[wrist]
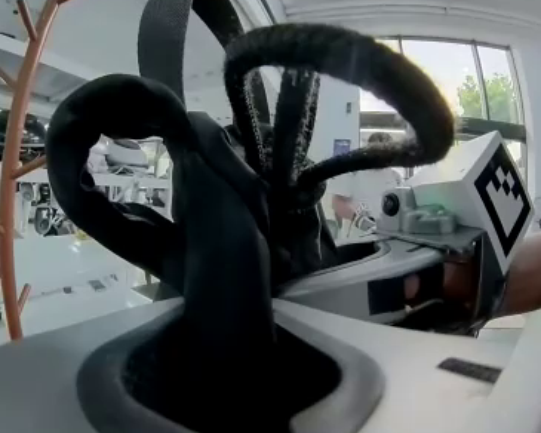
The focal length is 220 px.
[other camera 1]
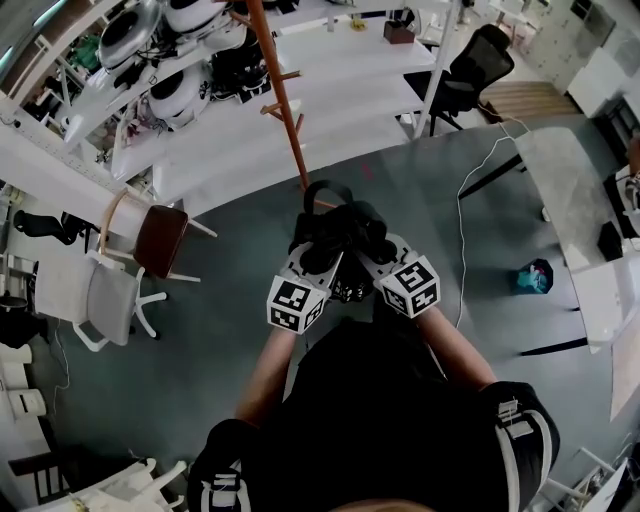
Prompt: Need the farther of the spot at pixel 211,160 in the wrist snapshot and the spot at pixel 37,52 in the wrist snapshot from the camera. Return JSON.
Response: {"estimate": "spot at pixel 37,52 in the wrist snapshot"}

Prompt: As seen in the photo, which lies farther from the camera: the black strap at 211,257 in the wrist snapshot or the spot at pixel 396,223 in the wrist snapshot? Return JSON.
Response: {"estimate": "spot at pixel 396,223 in the wrist snapshot"}

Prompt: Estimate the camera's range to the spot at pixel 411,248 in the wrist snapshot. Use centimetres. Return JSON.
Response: {"estimate_cm": 14.9}

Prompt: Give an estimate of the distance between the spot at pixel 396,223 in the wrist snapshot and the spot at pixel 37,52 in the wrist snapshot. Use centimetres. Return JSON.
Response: {"estimate_cm": 69.0}

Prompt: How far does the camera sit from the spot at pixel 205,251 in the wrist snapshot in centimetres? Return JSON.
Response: {"estimate_cm": 8.4}

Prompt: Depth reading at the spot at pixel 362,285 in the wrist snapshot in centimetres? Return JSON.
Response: {"estimate_cm": 12.0}

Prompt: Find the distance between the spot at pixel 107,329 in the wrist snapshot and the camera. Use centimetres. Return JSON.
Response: {"estimate_cm": 6.6}

